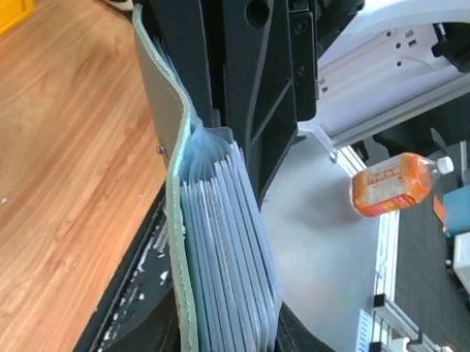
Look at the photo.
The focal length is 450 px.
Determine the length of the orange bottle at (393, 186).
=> Maybe 20.1 centimeters.
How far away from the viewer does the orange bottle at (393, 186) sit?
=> The camera is 89.3 centimeters from the orange bottle at (393, 186).
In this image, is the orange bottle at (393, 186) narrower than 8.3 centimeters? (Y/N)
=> N.
